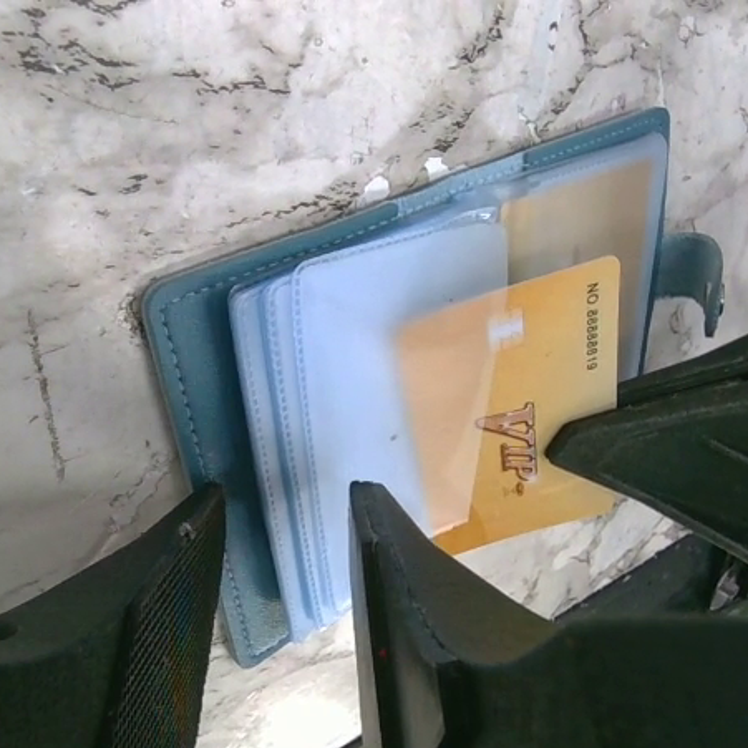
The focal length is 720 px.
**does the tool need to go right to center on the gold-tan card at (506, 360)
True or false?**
True.

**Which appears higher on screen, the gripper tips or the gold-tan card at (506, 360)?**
The gold-tan card at (506, 360).

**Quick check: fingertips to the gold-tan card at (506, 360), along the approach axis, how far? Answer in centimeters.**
Roughly 3.7 centimeters.

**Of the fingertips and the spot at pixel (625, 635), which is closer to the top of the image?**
The fingertips.

